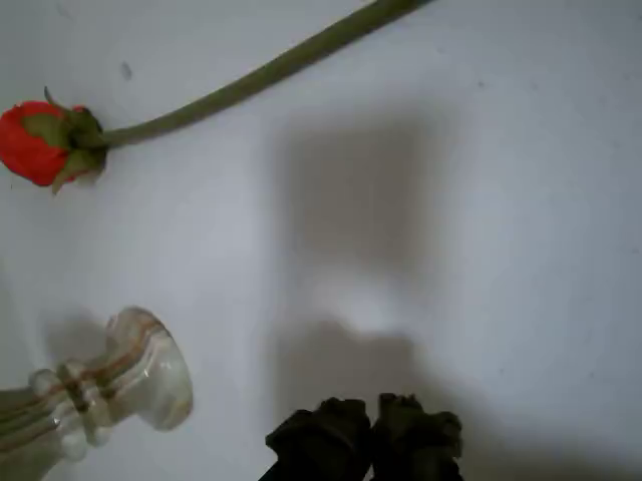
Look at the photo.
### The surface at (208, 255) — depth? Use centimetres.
14.3 centimetres

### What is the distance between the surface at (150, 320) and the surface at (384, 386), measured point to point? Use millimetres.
109 millimetres

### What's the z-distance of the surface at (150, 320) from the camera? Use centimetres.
16.4 centimetres

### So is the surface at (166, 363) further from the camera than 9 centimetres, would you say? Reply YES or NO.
YES

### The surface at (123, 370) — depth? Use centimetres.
15.5 centimetres

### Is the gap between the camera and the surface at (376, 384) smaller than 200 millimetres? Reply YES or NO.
YES

